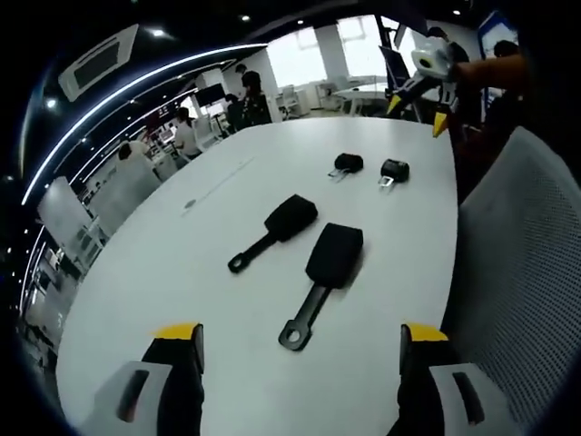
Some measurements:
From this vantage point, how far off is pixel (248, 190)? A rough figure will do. 417 millimetres.
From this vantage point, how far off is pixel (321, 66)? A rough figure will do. 2943 millimetres.
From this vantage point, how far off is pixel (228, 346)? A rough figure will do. 188 millimetres.
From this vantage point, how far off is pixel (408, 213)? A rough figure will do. 253 millimetres.
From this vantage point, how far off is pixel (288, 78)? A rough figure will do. 3522 millimetres.
